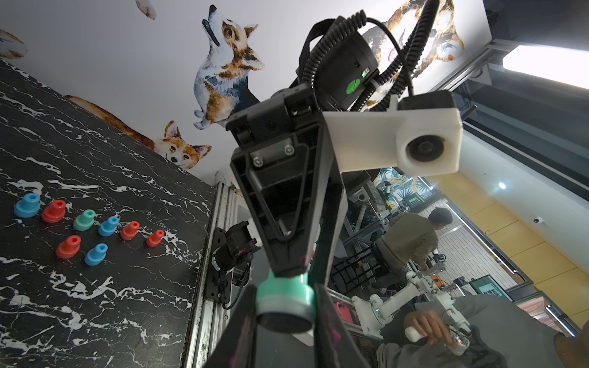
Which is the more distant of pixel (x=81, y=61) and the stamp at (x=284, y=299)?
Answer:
Pixel (x=81, y=61)
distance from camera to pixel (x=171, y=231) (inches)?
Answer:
20.7 inches
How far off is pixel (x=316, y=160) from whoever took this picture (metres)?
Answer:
0.118 metres
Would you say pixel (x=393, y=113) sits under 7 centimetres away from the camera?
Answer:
No
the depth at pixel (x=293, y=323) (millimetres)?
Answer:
80 millimetres
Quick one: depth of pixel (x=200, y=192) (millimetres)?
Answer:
685 millimetres
